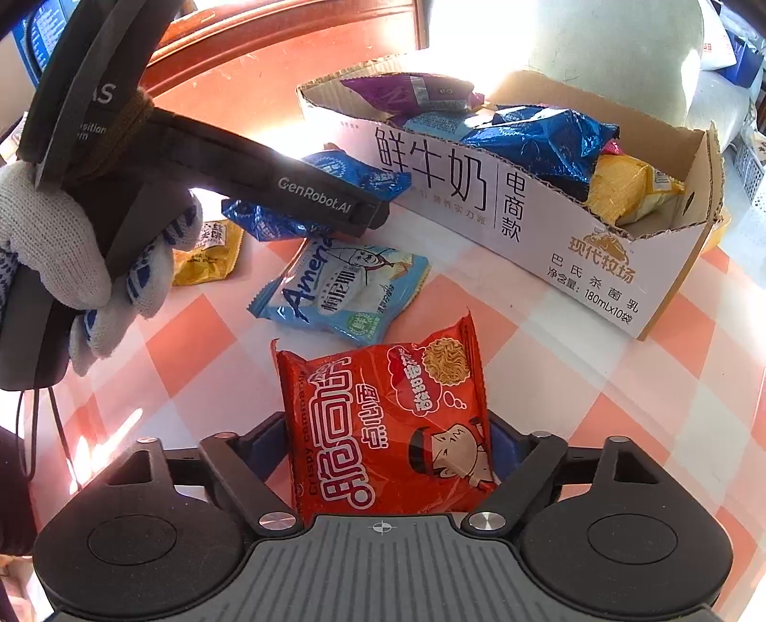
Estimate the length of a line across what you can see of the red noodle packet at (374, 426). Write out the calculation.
Actual size: about 7.5 cm
Endpoints: (289, 440), (487, 409)
Size in pixels = sqrt((487 - 289)^2 + (440 - 409)^2) = 200 px
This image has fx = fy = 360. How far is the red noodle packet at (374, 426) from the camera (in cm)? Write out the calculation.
Depth = focal length * actual size / size in pixels = 360 * 7.5 / 200 = 13.5 cm
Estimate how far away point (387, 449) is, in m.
0.116
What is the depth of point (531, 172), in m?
0.158
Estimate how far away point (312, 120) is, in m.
0.239
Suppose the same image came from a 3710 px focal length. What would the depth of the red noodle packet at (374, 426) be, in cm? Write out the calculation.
Depth = focal length * actual size / size in pixels = 3710 * 7.5 / 200 = 139.1 cm
